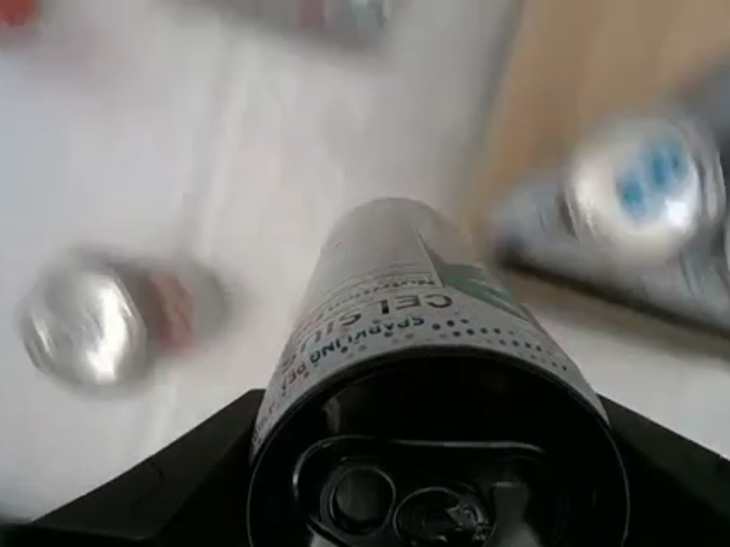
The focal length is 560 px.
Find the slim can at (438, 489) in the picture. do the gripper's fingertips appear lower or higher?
The gripper's fingertips are higher in the picture.
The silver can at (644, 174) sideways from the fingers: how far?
Probably 8.7 cm to the right.
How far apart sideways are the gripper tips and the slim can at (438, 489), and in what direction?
That's 0.2 cm to the right.
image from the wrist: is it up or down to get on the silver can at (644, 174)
Go up.
